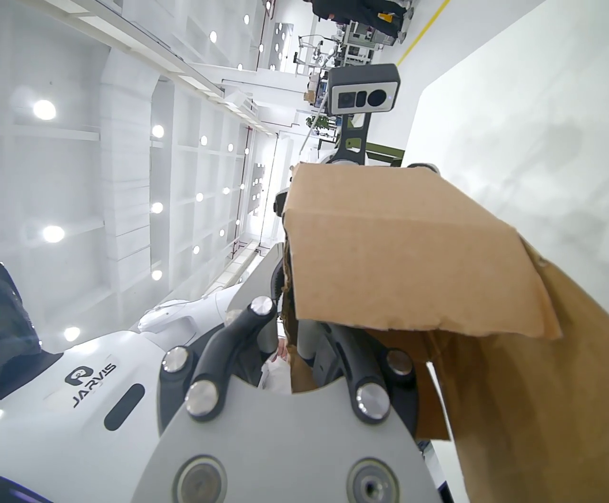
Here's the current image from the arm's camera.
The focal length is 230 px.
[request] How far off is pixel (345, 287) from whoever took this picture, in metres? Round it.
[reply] 0.06 m
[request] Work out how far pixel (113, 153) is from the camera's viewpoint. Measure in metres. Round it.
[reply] 3.27 m
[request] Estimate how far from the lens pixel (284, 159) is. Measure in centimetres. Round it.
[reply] 591 cm
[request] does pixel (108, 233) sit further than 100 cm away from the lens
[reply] Yep
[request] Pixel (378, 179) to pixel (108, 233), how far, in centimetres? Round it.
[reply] 469 cm
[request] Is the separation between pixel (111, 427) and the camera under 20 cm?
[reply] Nope
